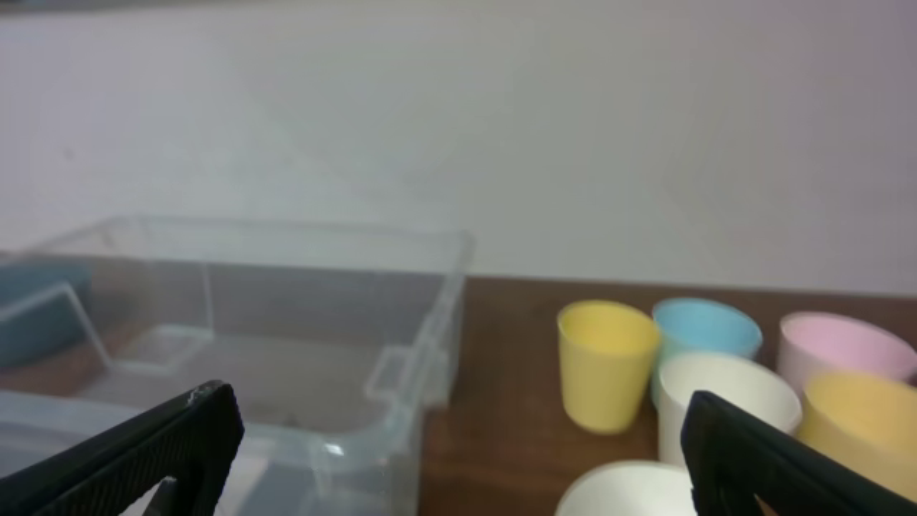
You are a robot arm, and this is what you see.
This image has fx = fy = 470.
Operator: how far ahead along the gripper direction is the yellow cup located at 609,334
Round it. Tell me briefly.
Robot: About 25 centimetres along the axis.
Operator: How far is it, along the gripper's heading, from the fingertips to the container located at 301,310? Round it. Tell me briefly.
Robot: 32 centimetres along the approach axis.
Operator: I want to know how far the blue cup located at 702,324 is from the camera. Round it. Answer in a sentence.
Robot: The blue cup located at 702,324 sits about 38 centimetres away.
Operator: The yellow cup located at 609,334 — left of the gripper or not? (yes/no)
Robot: no
Operator: Does the pink cup located at 828,343 lie on the left-hand or right-hand side of the gripper? Tell me briefly.
Robot: Hmm, right.
